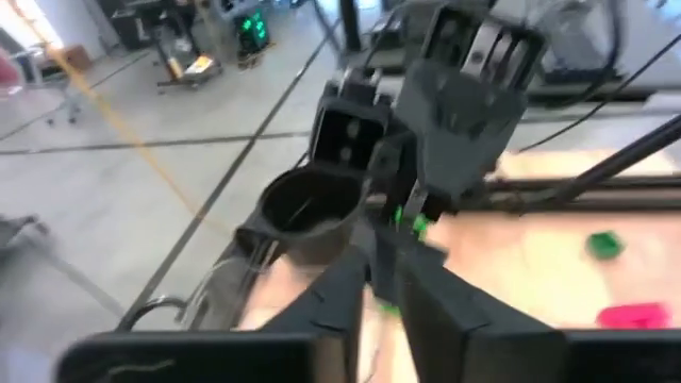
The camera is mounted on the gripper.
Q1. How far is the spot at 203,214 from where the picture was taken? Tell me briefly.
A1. 2.16 m or so.

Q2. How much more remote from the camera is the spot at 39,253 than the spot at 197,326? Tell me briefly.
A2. That's about 1.73 m.

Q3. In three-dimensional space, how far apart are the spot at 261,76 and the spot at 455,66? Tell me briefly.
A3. About 4.00 m apart.

